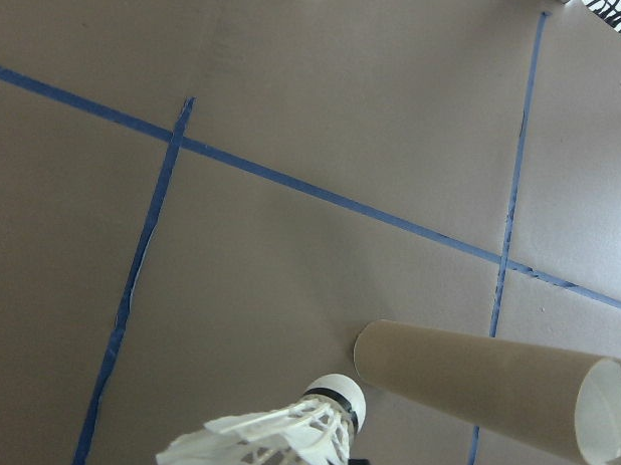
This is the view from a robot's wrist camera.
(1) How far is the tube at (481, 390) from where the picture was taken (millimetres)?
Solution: 317 mm
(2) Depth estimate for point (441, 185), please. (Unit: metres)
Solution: 0.531 m
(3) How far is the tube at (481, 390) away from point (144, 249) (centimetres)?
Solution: 27.7 cm
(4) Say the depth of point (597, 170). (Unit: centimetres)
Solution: 65.4 cm
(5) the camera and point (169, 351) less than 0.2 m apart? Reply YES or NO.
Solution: NO
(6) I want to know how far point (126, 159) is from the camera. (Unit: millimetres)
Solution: 387 mm
